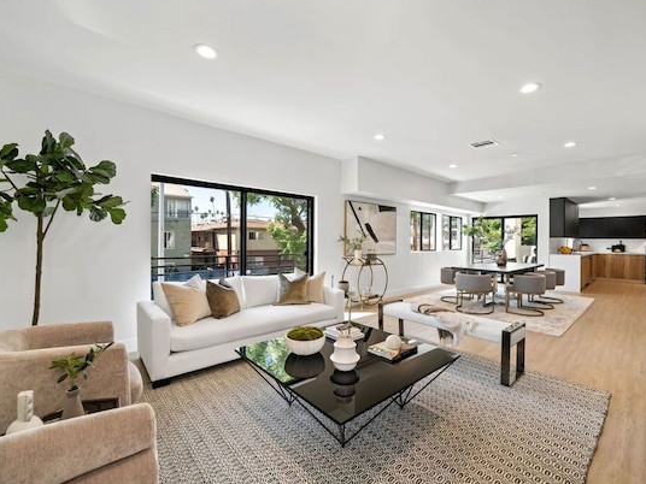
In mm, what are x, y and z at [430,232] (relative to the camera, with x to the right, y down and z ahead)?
(2928, -241, 8168)

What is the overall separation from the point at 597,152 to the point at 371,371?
5.44 metres

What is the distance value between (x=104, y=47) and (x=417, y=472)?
3664 millimetres

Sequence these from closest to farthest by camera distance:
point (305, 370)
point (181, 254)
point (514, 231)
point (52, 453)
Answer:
point (52, 453), point (305, 370), point (181, 254), point (514, 231)

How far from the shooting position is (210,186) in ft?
14.2

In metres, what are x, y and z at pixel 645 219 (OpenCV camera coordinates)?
(9.46, -0.65, 8.46)

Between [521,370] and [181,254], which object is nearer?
[521,370]

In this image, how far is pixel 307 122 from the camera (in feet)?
12.8

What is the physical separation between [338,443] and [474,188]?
6647 mm

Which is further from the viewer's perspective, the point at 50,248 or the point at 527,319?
the point at 527,319

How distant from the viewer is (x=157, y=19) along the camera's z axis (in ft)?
7.12

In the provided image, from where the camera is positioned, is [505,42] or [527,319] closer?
[505,42]

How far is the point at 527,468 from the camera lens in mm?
1655

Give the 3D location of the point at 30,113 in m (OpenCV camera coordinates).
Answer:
(-2.73, -1.21, 3.12)

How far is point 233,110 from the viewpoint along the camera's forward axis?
3.62 m

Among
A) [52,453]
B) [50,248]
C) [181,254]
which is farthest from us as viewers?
[181,254]

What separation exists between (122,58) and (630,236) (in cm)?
1244

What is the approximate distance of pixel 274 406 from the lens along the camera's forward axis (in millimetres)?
2394

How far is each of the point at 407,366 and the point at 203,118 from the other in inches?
142

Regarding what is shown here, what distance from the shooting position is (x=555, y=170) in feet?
18.8

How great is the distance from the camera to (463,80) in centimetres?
275

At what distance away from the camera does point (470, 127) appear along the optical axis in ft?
12.8

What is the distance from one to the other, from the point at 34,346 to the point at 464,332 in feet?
10.7
